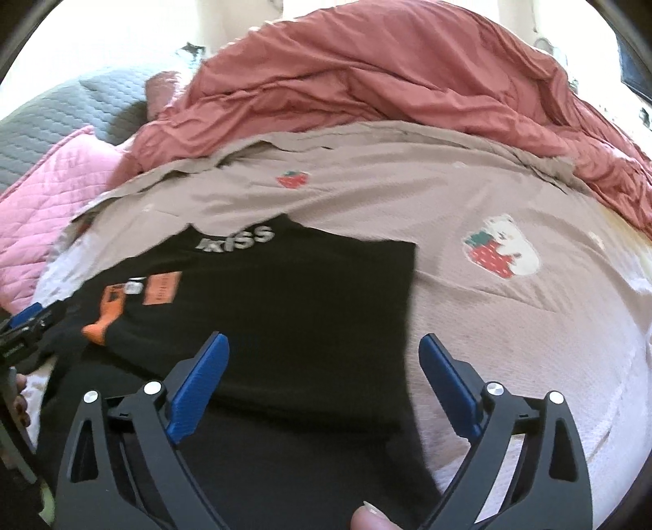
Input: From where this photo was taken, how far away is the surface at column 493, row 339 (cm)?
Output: I'd estimate 15.7 cm.
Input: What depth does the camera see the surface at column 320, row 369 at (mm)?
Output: 160 mm.
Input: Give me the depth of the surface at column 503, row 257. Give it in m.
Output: 0.209 m.
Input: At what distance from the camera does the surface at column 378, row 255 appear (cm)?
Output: The camera is 22.3 cm from the surface at column 378, row 255.
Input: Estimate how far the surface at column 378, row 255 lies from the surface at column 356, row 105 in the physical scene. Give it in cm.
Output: My estimate is 42.6 cm.
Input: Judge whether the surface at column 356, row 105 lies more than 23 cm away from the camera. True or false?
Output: true
